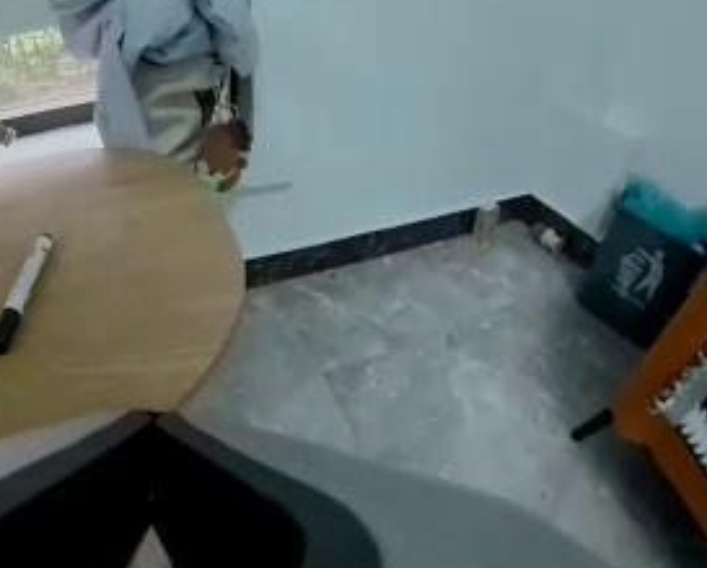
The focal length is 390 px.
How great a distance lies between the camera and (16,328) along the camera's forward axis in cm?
22.6

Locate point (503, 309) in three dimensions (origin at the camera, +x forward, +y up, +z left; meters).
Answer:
(1.054, -0.067, -0.372)

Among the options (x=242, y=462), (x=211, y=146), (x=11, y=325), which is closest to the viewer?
(x=242, y=462)

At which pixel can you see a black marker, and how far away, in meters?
(22,294), 0.239 meters

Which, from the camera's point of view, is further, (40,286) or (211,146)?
(211,146)

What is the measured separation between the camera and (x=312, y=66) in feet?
2.162

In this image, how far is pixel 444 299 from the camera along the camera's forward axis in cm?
104.1

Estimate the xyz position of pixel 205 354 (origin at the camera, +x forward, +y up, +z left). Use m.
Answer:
(0.262, -0.051, 0.098)

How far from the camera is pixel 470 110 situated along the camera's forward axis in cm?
96.5

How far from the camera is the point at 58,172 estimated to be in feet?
1.324

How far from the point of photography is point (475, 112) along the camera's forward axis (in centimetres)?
98.2

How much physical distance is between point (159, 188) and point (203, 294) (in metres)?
0.193

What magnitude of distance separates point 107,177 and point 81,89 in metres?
0.568

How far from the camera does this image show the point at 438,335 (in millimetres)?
948

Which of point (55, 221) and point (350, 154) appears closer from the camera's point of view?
point (55, 221)

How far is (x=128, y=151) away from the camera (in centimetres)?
47.2

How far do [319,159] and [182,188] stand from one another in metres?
0.436

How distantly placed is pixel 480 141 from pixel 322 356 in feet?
2.231
